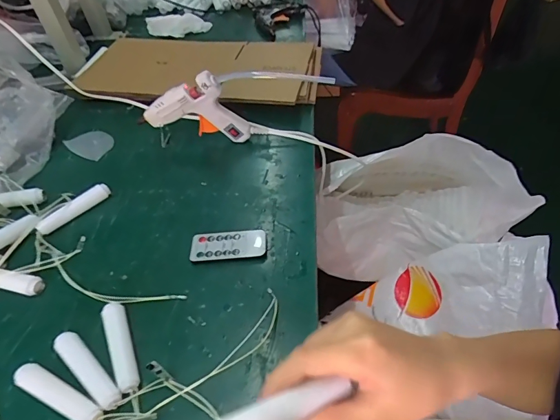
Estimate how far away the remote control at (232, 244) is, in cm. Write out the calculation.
Edge pixels: (190, 248), (266, 242)
True size across the line of sight ≈ 8.6 cm
Size in pixels = √((266 − 190)² + (248 − 242)²) = 76 px
Focal length ≈ 390 px
Depth = focal length × true size / size in pixels = 390 × 8.6 / 76 = 44.1 cm
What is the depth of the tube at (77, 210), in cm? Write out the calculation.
Edge pixels: (37, 231), (108, 187)
True size across the line of sight ≈ 10.5 cm
Size in pixels = √((108 − 37)² + (231 − 187)²) = 84 px
Depth = focal length × true size / size in pixels = 390 × 10.5 / 84 = 48.8 cm
